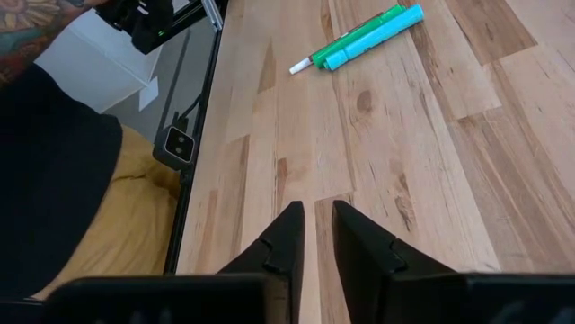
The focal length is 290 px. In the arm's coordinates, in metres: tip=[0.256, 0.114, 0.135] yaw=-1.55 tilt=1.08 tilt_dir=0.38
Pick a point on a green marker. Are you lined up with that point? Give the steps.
Green marker: pixel (318, 58)
Going straight down, the gripper lands at: (417, 286)
Gap right in the image ≈ -0.051 m
Gap up in the image ≈ 0.272 m
Image right, in the arm's axes = (cos(yaw), sin(yaw)) = (cos(-1.55), sin(-1.55)) = (0.021, -1.000)
Image up, in the arm's axes = (-sin(yaw), cos(yaw)) = (1.000, 0.021)
Move = gap right × image right + gap up × image up = -0.051 × (0.021, -1.000) + 0.272 × (1.000, 0.021) = (0.271, 0.057) m
Goal = tip + move = (0.256, 0.114) + (0.271, 0.057) = (0.527, 0.171) m
Length of the move = √(0.271² + 0.057²) = 0.277 m
Lined up (within 0.02 m)? 0.277 ≥ 0.02, so no
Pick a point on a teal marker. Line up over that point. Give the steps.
Teal marker: pixel (411, 16)
Going straight down, the gripper lands at: (417, 286)
Gap right in the image ≈ 0.063 m (measured in the arm's xy plane; from this camera angle, the point appears left of the landing spot)
Gap up in the image ≈ 0.272 m
Image right, in the arm's axes = (cos(yaw), sin(yaw)) = (cos(-1.55), sin(-1.55)) = (0.021, -1.000)
Image up, in the arm's axes = (-sin(yaw), cos(yaw)) = (1.000, 0.021)
Move = gap right × image right + gap up × image up = 0.063 × (0.021, -1.000) + 0.272 × (1.000, 0.021) = (0.273, -0.057) m
Goal = tip + move = (0.256, 0.114) + (0.273, -0.057) = (0.529, 0.057) m
Length of the move = √(0.273² + (-0.057)²) = 0.279 m
Lined up before the move (within 0.02 m)? 0.279 ≥ 0.02, so no
